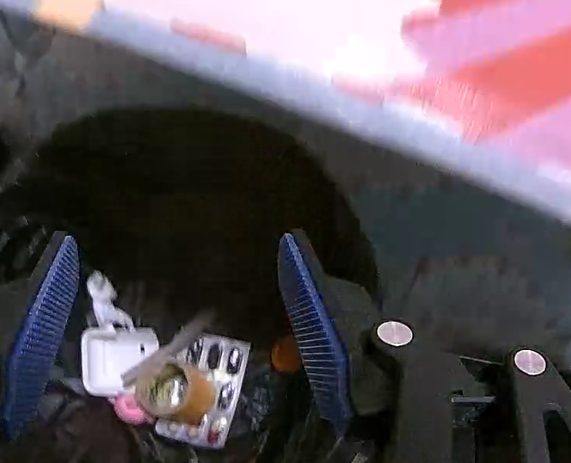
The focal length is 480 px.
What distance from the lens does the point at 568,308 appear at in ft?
1.240

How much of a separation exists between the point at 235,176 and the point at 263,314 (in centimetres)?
13.5

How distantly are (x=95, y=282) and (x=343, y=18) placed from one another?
305 millimetres

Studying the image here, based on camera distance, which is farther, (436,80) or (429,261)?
(429,261)

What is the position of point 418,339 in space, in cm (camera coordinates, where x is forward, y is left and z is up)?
(8.5, -2.5, -2.1)

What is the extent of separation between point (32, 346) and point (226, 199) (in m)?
0.241

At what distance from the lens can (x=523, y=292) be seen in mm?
378

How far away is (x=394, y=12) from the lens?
0.450ft

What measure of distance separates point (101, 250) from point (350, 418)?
0.316 metres

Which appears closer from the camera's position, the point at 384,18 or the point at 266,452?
the point at 384,18

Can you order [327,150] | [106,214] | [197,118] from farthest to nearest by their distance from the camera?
[327,150] → [106,214] → [197,118]

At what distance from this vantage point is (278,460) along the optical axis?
0.239 meters

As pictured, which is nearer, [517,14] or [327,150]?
[517,14]

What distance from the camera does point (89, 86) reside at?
43.1cm

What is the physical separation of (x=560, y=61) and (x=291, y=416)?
0.852 ft

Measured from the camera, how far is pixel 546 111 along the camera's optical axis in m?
0.127

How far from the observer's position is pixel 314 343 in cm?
9.5

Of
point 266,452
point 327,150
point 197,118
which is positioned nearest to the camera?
point 197,118

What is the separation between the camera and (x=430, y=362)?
0.260ft

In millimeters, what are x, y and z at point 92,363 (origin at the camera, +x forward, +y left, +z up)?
(355, 149, -114)

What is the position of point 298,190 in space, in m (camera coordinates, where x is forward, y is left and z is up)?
(0.253, -0.007, 0.022)

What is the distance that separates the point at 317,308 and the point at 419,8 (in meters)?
0.102

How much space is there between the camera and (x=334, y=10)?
137 millimetres
